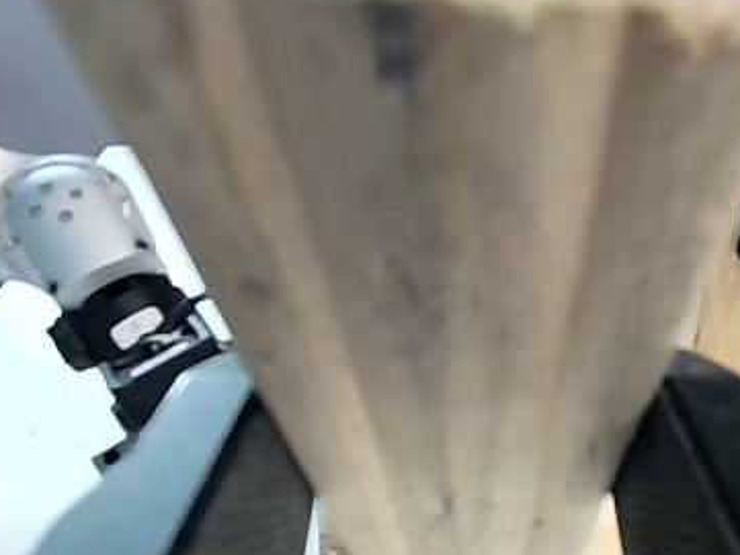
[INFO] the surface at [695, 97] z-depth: 5 cm
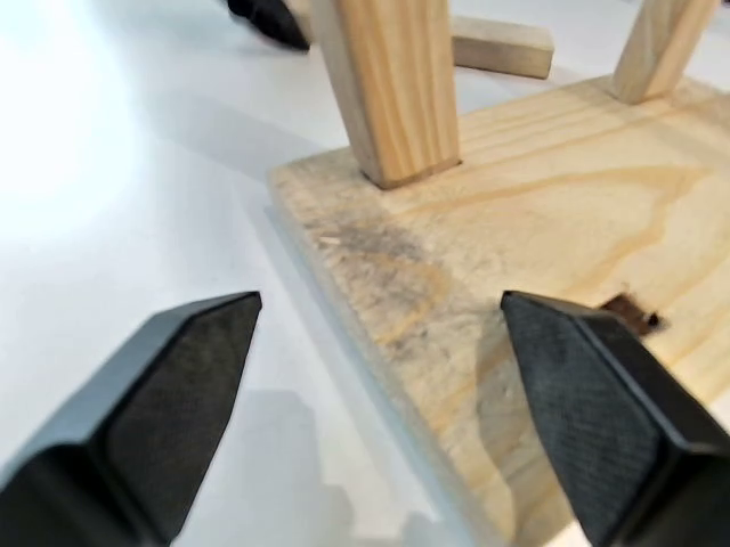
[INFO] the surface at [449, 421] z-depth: 9 cm
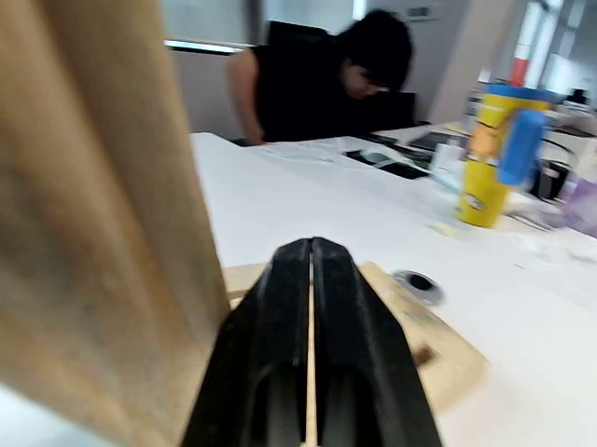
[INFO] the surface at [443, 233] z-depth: 44 cm
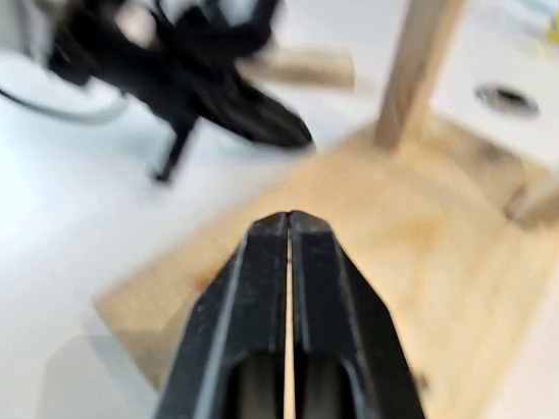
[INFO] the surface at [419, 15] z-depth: 15 cm
